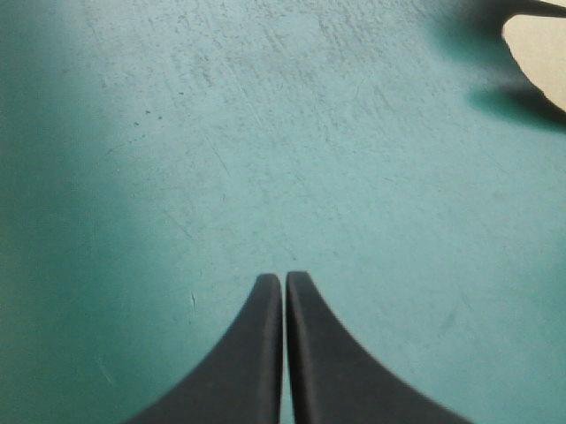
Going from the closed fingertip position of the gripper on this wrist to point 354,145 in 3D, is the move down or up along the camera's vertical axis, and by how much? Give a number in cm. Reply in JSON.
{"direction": "up", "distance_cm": 6.4}

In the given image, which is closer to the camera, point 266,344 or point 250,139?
point 266,344

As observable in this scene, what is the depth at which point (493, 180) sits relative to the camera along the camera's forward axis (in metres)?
0.31

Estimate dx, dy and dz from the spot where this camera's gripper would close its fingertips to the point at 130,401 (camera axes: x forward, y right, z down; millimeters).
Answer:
(101, -76, 74)

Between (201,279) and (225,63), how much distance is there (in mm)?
187

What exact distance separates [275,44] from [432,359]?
271mm

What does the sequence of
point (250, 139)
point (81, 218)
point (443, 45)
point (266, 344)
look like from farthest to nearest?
point (443, 45) > point (250, 139) > point (81, 218) > point (266, 344)

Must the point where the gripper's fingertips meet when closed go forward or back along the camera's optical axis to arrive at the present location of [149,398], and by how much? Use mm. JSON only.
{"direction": "forward", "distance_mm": 102}

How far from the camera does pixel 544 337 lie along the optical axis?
0.25 m

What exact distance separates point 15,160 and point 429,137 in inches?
11.43

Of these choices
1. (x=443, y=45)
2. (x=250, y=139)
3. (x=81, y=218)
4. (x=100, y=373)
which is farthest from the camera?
(x=443, y=45)

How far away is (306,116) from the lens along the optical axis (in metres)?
0.33

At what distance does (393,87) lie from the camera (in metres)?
0.35

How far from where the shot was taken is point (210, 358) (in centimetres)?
7.8

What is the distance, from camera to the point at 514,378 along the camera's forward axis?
23.7 cm

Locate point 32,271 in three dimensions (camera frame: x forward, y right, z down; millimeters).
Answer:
(254, -142, 47)

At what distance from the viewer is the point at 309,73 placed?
1.175ft

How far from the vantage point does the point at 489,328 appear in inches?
9.89

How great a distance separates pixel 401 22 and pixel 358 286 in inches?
10.35

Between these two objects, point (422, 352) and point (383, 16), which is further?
point (383, 16)

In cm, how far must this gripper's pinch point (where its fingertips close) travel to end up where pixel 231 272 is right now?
14.4

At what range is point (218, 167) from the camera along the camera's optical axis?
0.988 feet

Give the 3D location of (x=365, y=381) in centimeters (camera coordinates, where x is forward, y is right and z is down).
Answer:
(6.9, 1.3, 3.0)

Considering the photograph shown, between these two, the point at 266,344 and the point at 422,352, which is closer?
the point at 266,344

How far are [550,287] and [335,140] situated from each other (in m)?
0.16

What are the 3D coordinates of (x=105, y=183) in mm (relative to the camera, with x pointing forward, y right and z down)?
(289, -114, -5)

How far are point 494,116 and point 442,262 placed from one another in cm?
14.2
